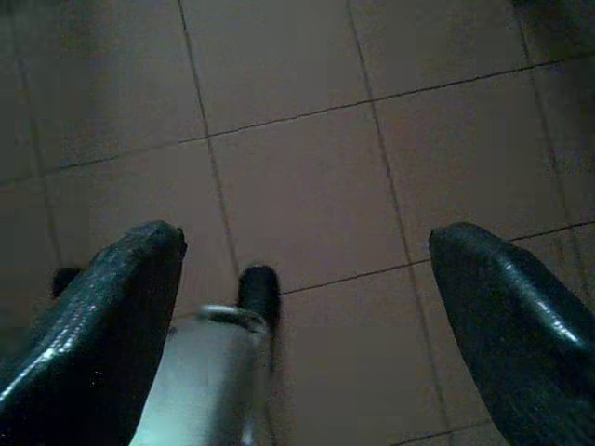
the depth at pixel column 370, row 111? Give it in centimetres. About 63.8 centimetres.
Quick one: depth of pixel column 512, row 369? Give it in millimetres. Looks like 67 millimetres.
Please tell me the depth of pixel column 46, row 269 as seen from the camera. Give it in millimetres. Maybe 637 millimetres.
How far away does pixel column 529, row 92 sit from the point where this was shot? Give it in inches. Depth: 25.2 inches.
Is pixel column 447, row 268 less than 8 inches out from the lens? Yes.
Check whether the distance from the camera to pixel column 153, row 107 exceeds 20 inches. Yes.
